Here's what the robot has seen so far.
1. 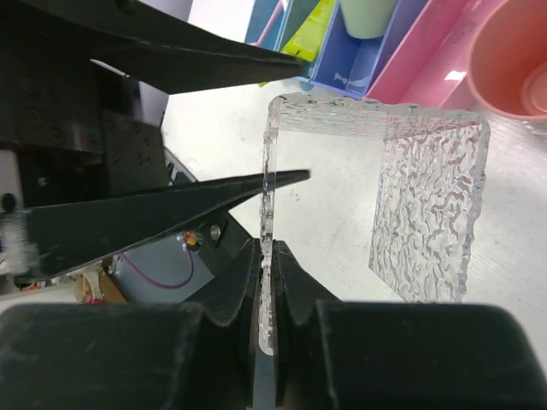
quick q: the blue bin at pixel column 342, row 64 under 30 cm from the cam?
no
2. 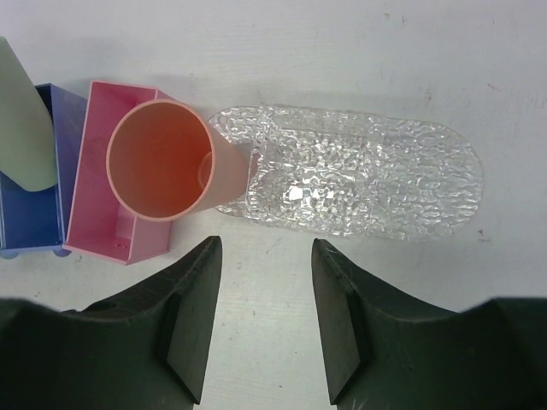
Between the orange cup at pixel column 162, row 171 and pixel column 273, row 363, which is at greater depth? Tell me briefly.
Probably pixel column 273, row 363.
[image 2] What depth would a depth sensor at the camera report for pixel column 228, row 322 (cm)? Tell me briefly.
36 cm or so.
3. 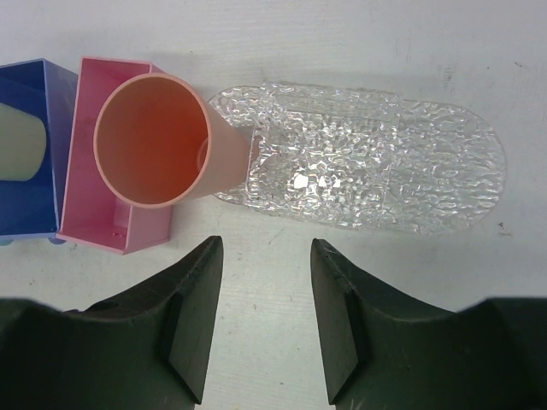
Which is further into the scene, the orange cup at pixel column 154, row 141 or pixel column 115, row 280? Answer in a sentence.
I'd go with pixel column 115, row 280.
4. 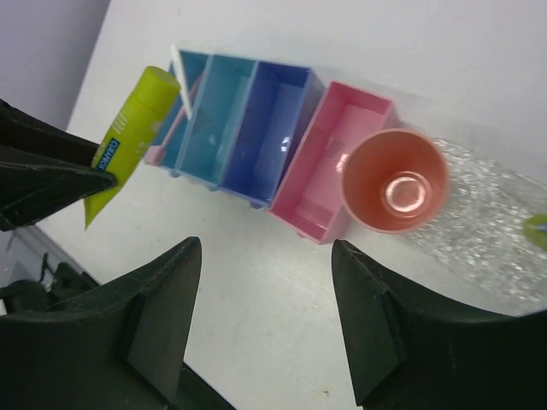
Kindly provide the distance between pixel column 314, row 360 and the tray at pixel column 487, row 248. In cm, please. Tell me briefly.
~24 cm
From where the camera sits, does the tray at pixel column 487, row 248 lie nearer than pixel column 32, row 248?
yes
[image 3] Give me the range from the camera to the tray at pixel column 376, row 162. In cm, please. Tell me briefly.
Depth: 30 cm.
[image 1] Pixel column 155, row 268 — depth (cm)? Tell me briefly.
Approximately 87 cm.
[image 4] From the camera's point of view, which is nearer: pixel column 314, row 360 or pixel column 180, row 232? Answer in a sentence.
Pixel column 314, row 360 is closest.
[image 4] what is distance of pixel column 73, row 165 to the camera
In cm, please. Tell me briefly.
Maybe 25 cm.
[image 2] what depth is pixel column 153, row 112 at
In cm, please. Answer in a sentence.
I'd estimate 25 cm.
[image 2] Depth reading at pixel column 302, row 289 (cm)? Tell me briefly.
Close to 35 cm.
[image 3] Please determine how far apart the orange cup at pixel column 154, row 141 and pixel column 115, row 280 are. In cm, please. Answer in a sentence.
The distance is about 19 cm.
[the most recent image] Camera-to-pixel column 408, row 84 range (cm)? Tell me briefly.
Looks like 40 cm.
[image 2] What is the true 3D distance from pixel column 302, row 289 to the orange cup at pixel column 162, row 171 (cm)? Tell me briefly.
About 18 cm, straight-line.
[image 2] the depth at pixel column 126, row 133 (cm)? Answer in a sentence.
It's 25 cm away.
